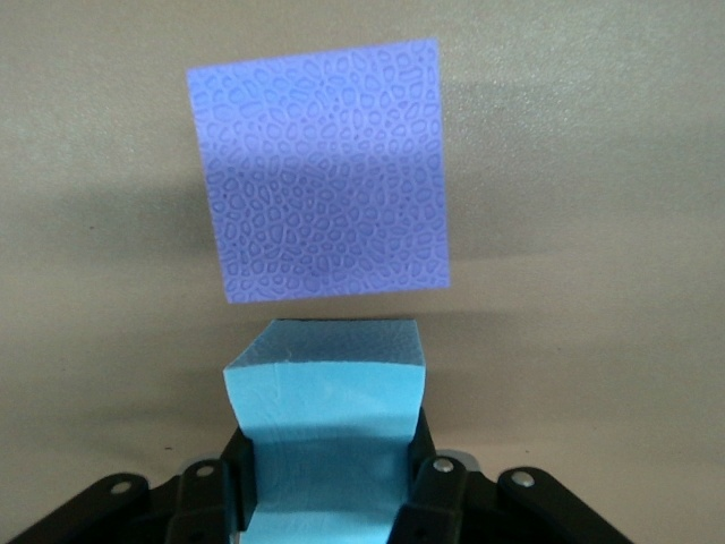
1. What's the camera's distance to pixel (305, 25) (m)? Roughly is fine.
Approximately 0.15 metres.
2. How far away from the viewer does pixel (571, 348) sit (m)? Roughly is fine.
Approximately 0.18 metres.
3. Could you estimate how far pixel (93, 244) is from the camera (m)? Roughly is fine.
Approximately 0.18 metres.
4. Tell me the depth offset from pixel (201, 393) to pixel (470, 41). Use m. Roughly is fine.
Approximately -0.05 metres.
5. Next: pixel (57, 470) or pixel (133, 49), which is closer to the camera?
Pixel (133, 49).
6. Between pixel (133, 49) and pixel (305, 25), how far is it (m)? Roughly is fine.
Approximately 0.06 metres.
